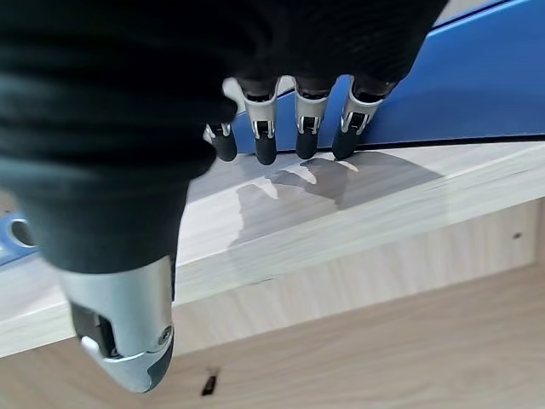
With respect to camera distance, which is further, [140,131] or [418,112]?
[418,112]

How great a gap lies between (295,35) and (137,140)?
0.043m

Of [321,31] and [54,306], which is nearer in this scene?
[321,31]

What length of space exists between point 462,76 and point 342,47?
9.7 centimetres

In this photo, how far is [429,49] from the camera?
13.0cm

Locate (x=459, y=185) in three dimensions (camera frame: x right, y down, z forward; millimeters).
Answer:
(85, -13, 113)

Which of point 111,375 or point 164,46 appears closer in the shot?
point 164,46

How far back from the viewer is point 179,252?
0.473 ft

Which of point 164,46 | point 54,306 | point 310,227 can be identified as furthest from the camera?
point 54,306

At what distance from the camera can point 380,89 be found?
0.099m

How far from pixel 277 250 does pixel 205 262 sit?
0.037 metres

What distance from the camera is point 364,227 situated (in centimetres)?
12.3

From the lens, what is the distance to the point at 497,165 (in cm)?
10.8

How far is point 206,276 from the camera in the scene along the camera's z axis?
0.141m

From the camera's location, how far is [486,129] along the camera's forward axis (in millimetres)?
120

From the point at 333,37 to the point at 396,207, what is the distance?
8.0cm

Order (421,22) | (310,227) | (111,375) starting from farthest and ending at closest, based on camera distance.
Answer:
(310,227), (111,375), (421,22)

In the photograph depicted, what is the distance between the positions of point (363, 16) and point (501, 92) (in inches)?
3.93

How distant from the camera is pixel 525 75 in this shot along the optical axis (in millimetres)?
110

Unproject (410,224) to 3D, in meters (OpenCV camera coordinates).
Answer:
(0.066, 0.003, 0.116)

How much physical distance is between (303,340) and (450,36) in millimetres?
356

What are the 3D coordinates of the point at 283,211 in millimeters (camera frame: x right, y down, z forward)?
(13, -2, 136)

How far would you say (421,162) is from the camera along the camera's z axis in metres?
0.125
